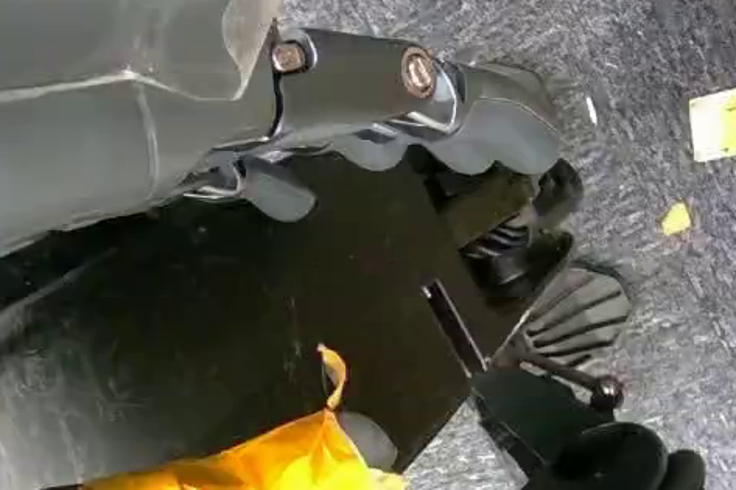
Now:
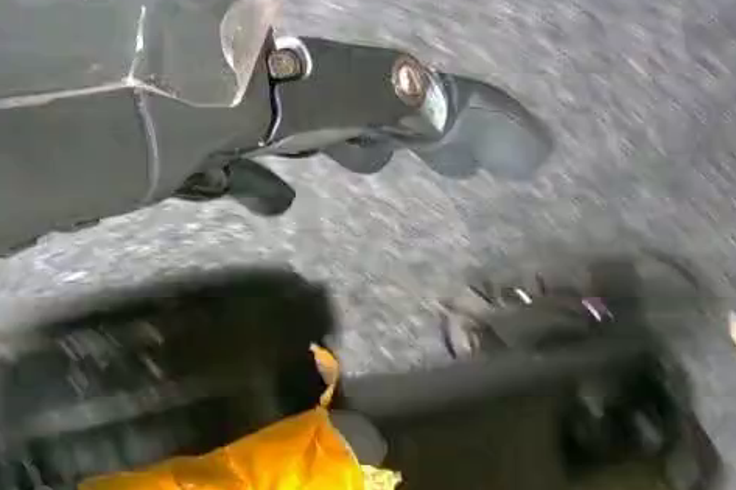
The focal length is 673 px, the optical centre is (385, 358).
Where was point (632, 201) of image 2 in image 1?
[460, 22]
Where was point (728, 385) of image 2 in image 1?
[596, 161]
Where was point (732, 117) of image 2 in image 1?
out of view
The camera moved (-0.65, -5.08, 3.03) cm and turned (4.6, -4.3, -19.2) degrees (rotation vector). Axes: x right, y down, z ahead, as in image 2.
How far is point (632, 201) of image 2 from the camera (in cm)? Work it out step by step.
Same point in image 1: (460, 22)
Lens distortion: small
With the camera's turn undone = (460, 22) rotated by (-4.6, 4.3, 19.2) degrees = (604, 131)
Shift in y = 131 - 201 = -70 px
Pixels from centre = 131 - 358 = -227 px
Depth = (focal length * move down - pixels from centre * move ahead) / shift = (673 * (-5.08) - (-227) * 3.03) / (-70) = (-3418.84 - (-687.81)) / (-70) = -2731.03 / (-70) = 39.0 cm
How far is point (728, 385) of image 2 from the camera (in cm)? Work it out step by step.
Same point in image 1: (596, 161)
Lens distortion: small
With the camera's turn undone = (596, 161) rotated by (-4.6, 4.3, 19.2) degrees = (694, 302)
Shift in y = 302 - 385 = -83 px
Pixels from centre = 302 - 358 = -56 px
Depth = (focal length * move down - pixels from centre * move ahead) / shift = (673 * (-5.08) - (-56) * 3.03) / (-83) = (-3418.84 - (-169.68)) / (-83) = -3249.16 / (-83) = 39.1 cm
